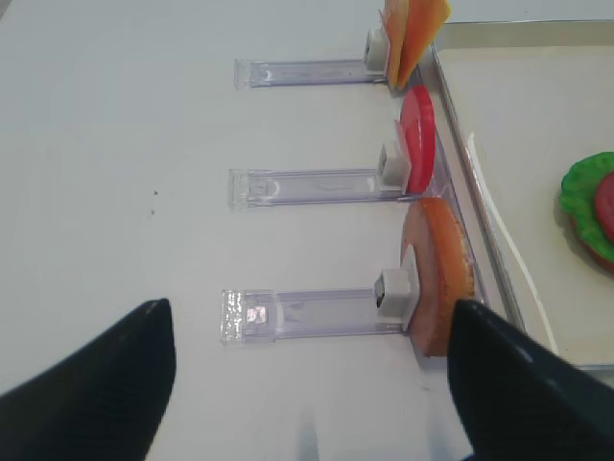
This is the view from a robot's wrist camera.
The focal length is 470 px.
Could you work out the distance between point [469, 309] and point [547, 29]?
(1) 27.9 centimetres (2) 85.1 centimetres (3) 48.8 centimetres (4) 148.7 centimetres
3
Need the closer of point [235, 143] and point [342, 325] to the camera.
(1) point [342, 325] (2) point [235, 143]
1
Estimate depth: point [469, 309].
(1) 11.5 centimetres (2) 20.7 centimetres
1
